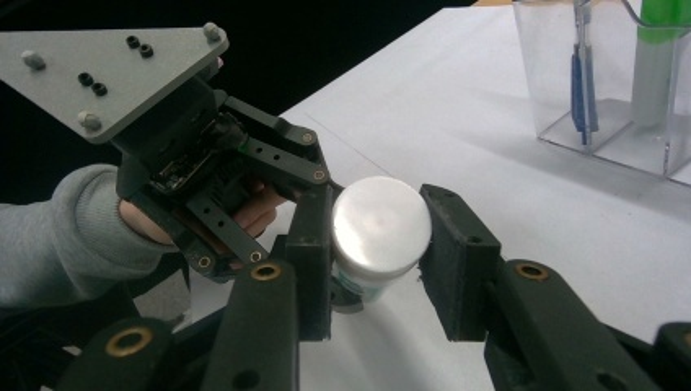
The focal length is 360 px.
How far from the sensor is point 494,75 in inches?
13.78

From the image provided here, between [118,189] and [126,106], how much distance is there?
0.056m

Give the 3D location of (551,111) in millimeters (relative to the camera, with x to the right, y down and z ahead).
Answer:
(134, -54, 228)

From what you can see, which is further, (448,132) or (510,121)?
(448,132)

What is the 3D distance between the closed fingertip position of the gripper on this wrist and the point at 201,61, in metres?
0.090

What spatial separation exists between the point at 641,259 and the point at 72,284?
0.359m

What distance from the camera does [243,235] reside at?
153mm

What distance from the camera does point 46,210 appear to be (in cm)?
24.6

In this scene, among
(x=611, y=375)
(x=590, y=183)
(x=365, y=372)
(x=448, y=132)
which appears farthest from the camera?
(x=448, y=132)

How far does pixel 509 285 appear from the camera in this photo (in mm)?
67

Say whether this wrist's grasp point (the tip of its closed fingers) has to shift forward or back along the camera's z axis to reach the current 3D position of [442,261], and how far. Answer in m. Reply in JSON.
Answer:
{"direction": "back", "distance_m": 0.027}

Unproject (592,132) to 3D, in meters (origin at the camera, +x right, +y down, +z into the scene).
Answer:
(0.147, -0.037, 0.209)

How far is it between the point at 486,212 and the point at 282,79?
90.2 centimetres

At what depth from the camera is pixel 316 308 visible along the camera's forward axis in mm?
77

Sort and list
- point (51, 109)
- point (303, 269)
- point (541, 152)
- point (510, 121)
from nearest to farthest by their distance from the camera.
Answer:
point (303, 269), point (51, 109), point (541, 152), point (510, 121)

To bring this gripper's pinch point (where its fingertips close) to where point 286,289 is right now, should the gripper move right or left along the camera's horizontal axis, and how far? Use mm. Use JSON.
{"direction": "left", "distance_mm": 20}

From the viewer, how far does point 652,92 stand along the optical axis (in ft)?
0.539

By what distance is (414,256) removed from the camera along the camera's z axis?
0.290 ft

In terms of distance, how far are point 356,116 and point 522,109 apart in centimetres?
18.9

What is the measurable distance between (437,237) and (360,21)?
1136 millimetres

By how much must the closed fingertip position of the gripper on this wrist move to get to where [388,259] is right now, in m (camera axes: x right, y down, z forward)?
(0.002, 0.009, -0.025)

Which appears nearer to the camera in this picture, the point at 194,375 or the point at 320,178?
the point at 194,375

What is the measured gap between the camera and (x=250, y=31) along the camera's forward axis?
3.055 ft

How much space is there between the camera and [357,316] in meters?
0.215

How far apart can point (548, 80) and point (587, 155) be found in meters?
0.055

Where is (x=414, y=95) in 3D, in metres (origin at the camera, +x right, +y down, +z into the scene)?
(0.078, -0.111, 0.396)

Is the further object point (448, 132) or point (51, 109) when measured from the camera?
point (448, 132)
